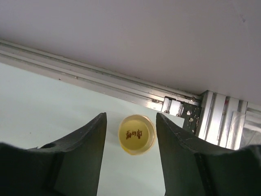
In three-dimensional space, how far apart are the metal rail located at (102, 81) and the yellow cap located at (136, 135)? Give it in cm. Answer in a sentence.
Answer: A straight line from the metal rail located at (102, 81) to the yellow cap located at (136, 135) would be 29.2 centimeters long.
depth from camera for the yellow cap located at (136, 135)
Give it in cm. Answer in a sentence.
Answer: The camera is separated from the yellow cap located at (136, 135) by 15.3 centimeters.
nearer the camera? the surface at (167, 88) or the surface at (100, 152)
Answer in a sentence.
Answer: Between the surface at (167, 88) and the surface at (100, 152), the one more in the foreground is the surface at (100, 152).
